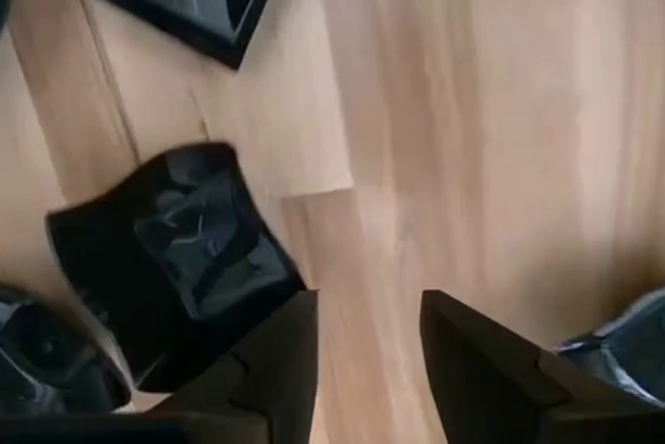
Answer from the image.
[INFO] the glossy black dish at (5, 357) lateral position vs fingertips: left: 17 cm
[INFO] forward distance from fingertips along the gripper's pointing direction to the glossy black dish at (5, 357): 10 cm
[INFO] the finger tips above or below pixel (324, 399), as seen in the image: above
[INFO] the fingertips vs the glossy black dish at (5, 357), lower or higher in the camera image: higher
